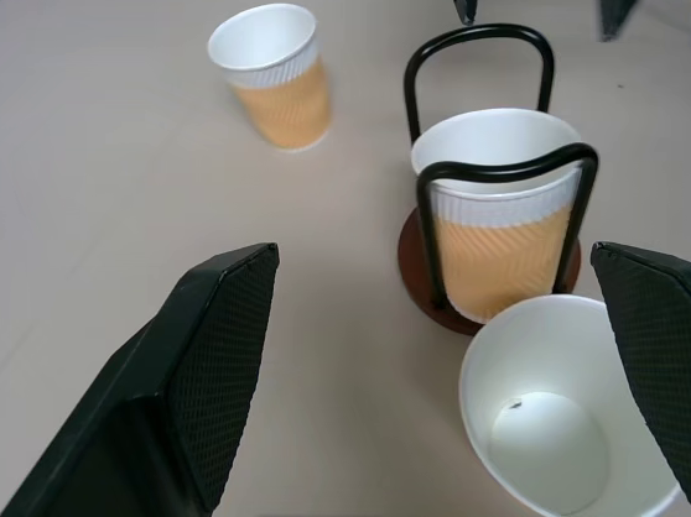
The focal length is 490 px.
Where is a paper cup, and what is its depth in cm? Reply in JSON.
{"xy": [265, 52], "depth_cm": 34.7}
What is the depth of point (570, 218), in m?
0.20
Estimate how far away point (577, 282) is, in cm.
26.8
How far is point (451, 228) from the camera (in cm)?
19.9
